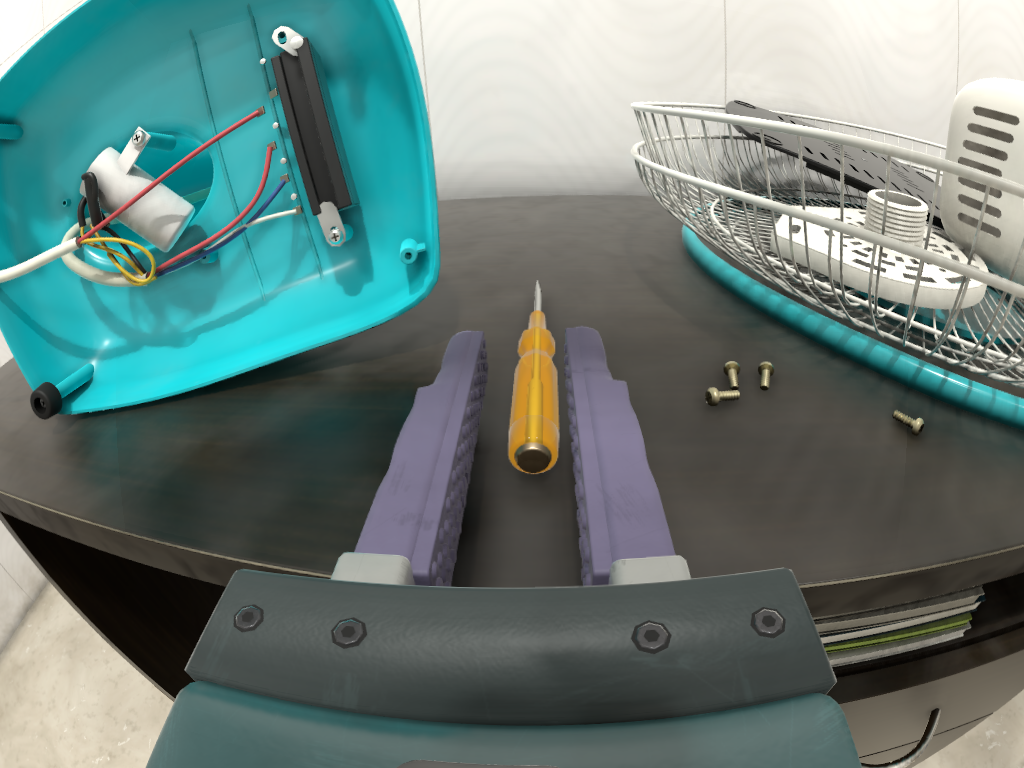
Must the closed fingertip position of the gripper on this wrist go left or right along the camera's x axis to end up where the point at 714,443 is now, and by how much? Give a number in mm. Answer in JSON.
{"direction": "right", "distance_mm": 62}

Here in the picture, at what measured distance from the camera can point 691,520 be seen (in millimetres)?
130

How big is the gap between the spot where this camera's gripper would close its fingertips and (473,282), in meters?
0.133

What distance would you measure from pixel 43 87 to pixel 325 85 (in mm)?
167

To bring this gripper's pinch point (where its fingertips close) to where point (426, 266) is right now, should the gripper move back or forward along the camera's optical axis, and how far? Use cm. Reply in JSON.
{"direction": "forward", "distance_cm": 5.2}

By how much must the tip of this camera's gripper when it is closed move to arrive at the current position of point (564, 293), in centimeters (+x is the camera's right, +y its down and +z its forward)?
(2.4, -3.8, 9.9)

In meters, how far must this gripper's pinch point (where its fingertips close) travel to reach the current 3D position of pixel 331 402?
0.081

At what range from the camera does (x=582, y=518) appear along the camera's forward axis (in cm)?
9.0

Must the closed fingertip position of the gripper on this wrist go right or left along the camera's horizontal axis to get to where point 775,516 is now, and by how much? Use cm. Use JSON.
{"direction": "right", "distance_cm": 7.0}

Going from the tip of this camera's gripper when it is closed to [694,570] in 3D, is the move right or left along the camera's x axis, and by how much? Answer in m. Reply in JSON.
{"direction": "right", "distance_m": 0.041}

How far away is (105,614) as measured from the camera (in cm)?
31.6

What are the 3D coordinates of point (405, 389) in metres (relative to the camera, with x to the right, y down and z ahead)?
(-0.042, 0.002, 0.195)

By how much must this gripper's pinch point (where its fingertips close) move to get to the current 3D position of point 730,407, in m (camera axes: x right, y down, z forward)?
(0.075, 0.019, 0.004)

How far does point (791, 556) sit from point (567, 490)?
6.7 centimetres

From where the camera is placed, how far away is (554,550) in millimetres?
126

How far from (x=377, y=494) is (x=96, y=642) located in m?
1.279

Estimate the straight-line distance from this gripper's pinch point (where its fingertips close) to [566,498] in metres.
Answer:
0.052

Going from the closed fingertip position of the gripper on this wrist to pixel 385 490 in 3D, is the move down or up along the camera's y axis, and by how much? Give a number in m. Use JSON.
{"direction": "down", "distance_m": 0.032}

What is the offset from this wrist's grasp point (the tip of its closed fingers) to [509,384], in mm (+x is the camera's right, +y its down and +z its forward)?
(-6, 11, 26)

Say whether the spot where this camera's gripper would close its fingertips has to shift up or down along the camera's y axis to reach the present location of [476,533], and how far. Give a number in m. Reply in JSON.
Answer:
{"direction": "down", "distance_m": 0.051}
